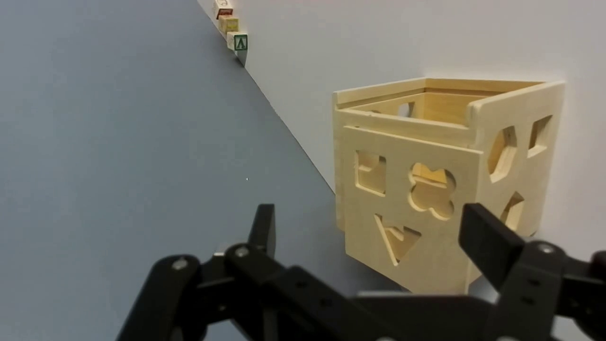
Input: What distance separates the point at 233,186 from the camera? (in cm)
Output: Close to 54.9 centimeters.
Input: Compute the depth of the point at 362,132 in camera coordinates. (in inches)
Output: Maybe 11.8 inches.
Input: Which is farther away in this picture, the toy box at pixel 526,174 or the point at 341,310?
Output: It would be the toy box at pixel 526,174.
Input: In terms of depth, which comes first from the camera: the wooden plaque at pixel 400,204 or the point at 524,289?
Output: That would be the point at 524,289.
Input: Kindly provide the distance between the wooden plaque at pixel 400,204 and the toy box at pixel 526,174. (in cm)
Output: Roughly 10.8 centimeters.
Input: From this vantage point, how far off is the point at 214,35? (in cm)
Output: 79.9 centimeters or so.
